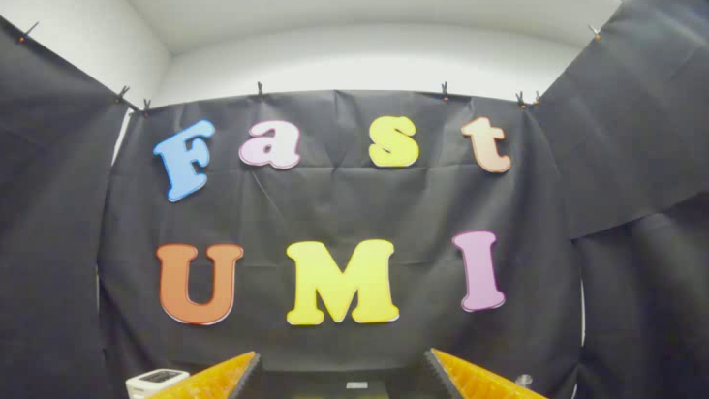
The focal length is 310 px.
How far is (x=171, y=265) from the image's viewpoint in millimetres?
917

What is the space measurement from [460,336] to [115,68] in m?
2.406

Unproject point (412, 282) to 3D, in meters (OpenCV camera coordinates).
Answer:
(0.187, 0.302, 0.960)

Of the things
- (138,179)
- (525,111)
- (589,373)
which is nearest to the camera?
(589,373)

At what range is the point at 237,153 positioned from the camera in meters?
1.123

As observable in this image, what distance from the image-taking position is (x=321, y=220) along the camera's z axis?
1.043 meters

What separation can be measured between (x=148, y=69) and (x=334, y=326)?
2241 mm

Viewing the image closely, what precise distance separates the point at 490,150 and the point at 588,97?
0.522 meters

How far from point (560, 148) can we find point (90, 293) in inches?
75.29

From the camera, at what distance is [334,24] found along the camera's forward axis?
1.942 meters

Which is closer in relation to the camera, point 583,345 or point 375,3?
point 583,345

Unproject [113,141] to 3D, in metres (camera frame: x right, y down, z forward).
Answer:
(-0.947, -0.300, 0.945)

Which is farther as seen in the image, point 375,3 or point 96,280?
point 375,3

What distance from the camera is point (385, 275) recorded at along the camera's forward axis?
0.969m

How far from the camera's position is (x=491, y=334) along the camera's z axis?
0.871m

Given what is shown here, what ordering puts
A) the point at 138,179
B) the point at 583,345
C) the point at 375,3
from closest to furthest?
the point at 583,345 → the point at 138,179 → the point at 375,3

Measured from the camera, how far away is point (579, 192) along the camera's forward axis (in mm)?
968

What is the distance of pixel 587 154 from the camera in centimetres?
92.9

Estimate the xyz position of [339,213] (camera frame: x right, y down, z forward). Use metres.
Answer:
(-0.051, 0.054, 1.058)

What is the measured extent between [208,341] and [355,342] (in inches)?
18.88

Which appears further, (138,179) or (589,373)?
(138,179)

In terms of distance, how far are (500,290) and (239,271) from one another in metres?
0.876

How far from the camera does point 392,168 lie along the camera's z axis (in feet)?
3.740
